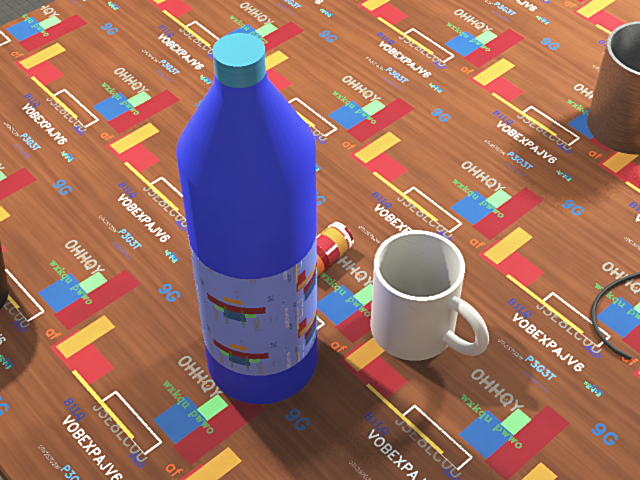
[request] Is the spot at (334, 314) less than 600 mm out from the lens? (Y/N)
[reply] N.
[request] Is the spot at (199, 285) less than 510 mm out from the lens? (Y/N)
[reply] N.
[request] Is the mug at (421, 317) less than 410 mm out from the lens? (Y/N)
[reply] N.
